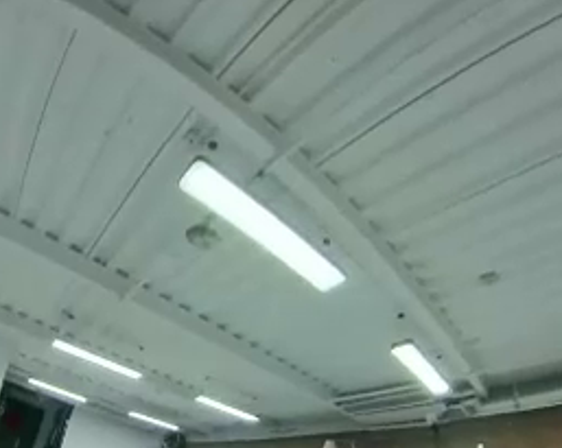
The range from the camera to the spot at pixel (22,435) is 2.95 m.
In camera coordinates, the spot at pixel (189,396) has a depth of 4.51 m.
From the lens, the spot at pixel (265,62) is about 1.69 m away.
Straight-line distance, the spot at pixel (265,62) to the spot at pixel (22,435): 5.09 m.
